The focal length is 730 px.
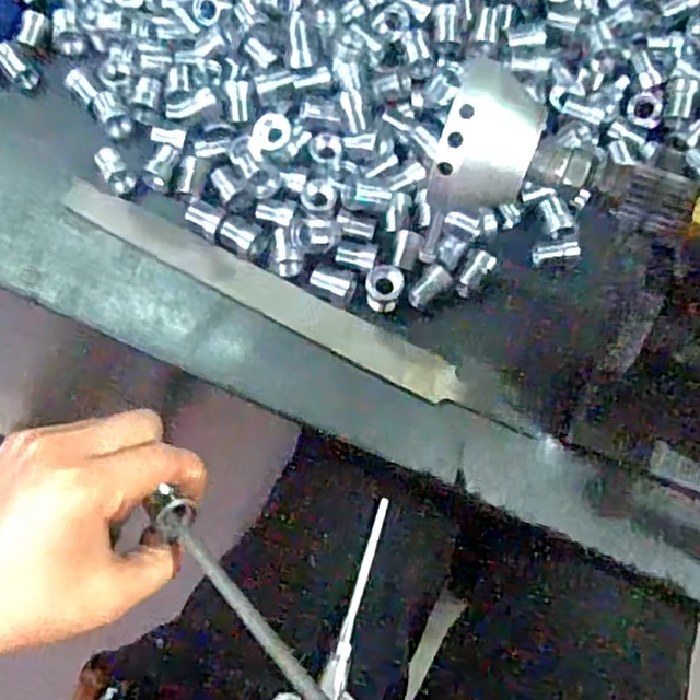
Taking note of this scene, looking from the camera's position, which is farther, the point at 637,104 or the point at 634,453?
the point at 637,104

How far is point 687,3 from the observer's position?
45.7 centimetres

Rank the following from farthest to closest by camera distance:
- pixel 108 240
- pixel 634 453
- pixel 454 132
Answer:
pixel 108 240, pixel 634 453, pixel 454 132

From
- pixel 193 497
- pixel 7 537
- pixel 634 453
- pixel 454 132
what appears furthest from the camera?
pixel 634 453

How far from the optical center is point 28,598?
0.886 feet

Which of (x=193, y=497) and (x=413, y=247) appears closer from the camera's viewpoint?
(x=193, y=497)

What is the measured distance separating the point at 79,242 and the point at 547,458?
29.4 centimetres

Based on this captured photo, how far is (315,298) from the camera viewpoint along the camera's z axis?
41.0 centimetres

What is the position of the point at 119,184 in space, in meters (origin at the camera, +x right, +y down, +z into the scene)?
(-0.136, -0.098, 0.428)

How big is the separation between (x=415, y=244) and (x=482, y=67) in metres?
0.167

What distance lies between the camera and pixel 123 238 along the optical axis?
16.81 inches

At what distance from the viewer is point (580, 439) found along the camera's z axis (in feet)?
1.270

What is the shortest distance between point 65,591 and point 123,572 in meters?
0.023

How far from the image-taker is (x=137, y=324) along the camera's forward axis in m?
0.409

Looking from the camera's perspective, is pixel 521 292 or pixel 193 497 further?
pixel 521 292

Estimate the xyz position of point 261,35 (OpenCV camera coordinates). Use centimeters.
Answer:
(-5.3, -19.1, 44.1)

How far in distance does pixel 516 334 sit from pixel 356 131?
0.480 ft

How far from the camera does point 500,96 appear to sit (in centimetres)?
24.0

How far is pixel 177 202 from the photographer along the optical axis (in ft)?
1.405

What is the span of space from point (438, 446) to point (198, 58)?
0.910 ft

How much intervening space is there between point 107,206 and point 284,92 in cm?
12.6

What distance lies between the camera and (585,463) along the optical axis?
38.7 cm

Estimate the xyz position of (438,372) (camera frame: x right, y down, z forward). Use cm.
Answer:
(4.7, 1.2, 39.1)
